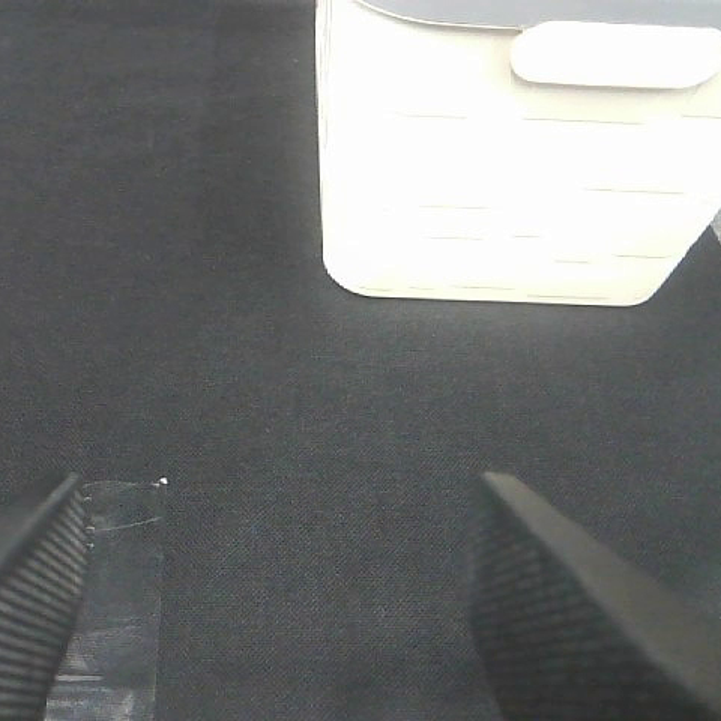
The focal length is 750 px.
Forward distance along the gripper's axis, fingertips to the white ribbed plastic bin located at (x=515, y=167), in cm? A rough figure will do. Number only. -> 26
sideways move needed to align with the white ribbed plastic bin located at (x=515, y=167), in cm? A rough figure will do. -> 12 to the right
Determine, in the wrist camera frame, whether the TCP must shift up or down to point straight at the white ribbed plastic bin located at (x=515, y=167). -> up
